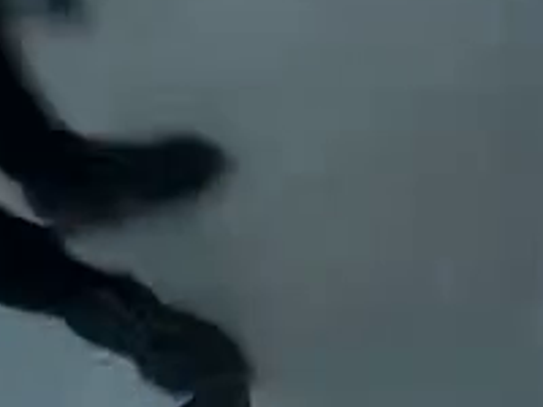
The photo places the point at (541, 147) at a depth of 24 cm.
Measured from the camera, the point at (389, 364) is 24 cm away.
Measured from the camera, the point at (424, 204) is 25 cm away.
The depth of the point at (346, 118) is 28 cm.
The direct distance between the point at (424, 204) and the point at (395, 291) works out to 3 cm.
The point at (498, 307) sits 23 cm from the camera.
